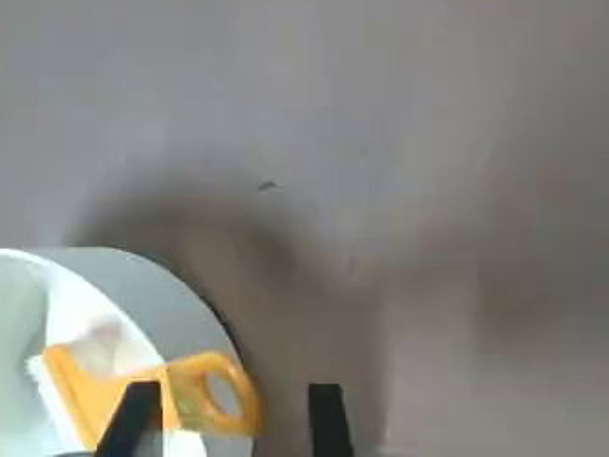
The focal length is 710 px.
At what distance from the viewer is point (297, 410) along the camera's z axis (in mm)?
219

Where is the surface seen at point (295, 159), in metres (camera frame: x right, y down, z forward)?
(-0.003, -0.020, 0.200)

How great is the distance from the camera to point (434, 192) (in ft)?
0.613

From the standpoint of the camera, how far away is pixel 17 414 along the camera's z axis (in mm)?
234

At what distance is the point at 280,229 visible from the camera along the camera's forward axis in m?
0.207

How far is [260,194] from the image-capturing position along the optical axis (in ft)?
0.677

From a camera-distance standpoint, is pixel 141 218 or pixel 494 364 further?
pixel 141 218

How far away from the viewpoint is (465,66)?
176 mm

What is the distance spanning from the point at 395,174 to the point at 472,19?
0.146ft

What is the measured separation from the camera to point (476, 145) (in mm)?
180

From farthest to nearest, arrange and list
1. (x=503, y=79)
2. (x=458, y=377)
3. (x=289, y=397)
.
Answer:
(x=289, y=397) > (x=458, y=377) > (x=503, y=79)

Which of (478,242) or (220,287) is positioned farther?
(220,287)

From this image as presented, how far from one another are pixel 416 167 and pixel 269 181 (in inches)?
1.70

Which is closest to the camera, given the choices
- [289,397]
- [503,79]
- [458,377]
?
[503,79]

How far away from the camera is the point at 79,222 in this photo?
23.5 centimetres

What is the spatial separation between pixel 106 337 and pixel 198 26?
0.098 m

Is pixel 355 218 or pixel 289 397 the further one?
pixel 289 397

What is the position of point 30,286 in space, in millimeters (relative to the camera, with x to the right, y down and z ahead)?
(-85, 18, 218)

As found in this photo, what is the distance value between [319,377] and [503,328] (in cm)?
5.6

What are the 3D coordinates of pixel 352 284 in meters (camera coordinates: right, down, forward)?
(0.013, 0.015, 0.202)

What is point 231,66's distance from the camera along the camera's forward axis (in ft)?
0.659

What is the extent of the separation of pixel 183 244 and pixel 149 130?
37 mm
